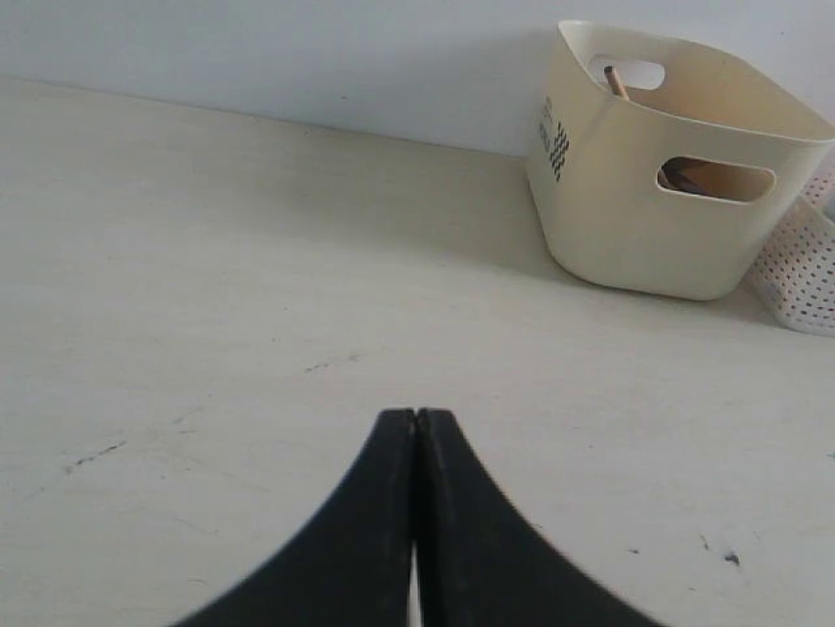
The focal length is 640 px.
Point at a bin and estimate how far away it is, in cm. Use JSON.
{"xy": [652, 222], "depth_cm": 45.2}
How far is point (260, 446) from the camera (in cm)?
32.4
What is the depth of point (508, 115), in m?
0.657
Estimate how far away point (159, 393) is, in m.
0.341
